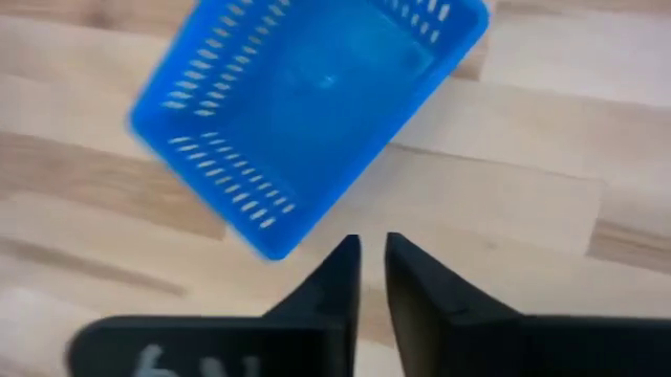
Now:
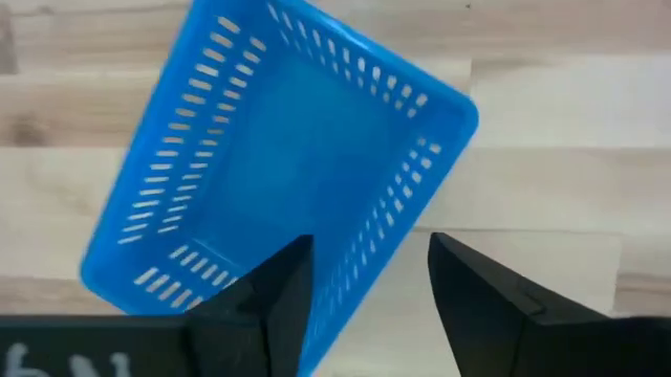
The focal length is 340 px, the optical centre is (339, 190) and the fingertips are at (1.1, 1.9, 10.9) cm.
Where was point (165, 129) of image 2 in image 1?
[215, 20]
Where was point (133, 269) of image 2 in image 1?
[171, 131]
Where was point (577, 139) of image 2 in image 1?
[578, 88]
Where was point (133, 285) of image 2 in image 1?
[170, 142]
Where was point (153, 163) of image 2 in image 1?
[200, 49]
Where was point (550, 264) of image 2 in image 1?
[535, 201]
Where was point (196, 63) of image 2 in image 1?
out of view
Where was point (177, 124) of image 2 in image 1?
[227, 18]
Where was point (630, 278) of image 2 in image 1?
[609, 226]
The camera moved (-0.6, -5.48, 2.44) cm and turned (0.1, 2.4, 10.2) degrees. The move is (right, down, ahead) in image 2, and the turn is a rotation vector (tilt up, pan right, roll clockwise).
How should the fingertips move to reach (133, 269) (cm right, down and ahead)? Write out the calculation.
Match in image 1: (171, 131)
Lens distortion: small
Corrected for the turn = (171, 131) rotated by (-0.1, -2.4, -10.2) degrees = (145, 163)
Shift in y = 163 − 269 = -106 px
Pixels from centre = 163 − 190 = -27 px
Depth = (focal length × move down − pixels from centre × move ahead) ÷ shift = (340 × (-5.48) − (-27) × 2.44) ÷ (-106) = (-1863.2 − (-65.88)) ÷ (-106) = -1797.32 ÷ (-106) = 17.0 cm
Right of the camera ≈ -10.5 cm
Down from the camera ≈ 4.0 cm
From the fingertips = (right, down, depth) − fingertips = (-10.5, 4.0, 17.0) − (1.1, 1.9, 10.9) = (-11.6, 2.1, 6.1) cm
Would the fingertips close on that exact spot? no
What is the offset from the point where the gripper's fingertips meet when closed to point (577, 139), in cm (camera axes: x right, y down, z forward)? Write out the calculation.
Match in image 1: (578, 88)
Lens distortion: small
Corrected for the turn = (578, 88) rotated by (-0.1, -2.4, -10.2) degrees = (536, 53)
Shift in y = 53 − 139 = -86 px
Pixels from centre = 53 − 190 = -137 px
Depth = (focal length × move down − pixels from centre × move ahead) ÷ shift = (340 × (-5.48) − (-137) × 2.44) ÷ (-86) = (-1863.2 − (-334.28)) ÷ (-86) = -1528.92 ÷ (-86) = 17.8 cm
Right of the camera = (x − centre x) × depth ÷ focal length = (577 − 339) × 17.8 ÷ 340 = 12.5 cm
Down from the camera = (y − centre y) × depth ÷ focal length = (139 − 190) × 17.8 ÷ 340 = -2.7 cm
From the fingertips = (right, down, depth) − fingertips = (12.5, -2.7, 17.8) − (1.1, 1.9, 10.9) = (11.4, -4.6, 6.9) cm
Would the fingertips close on that exact spot? no
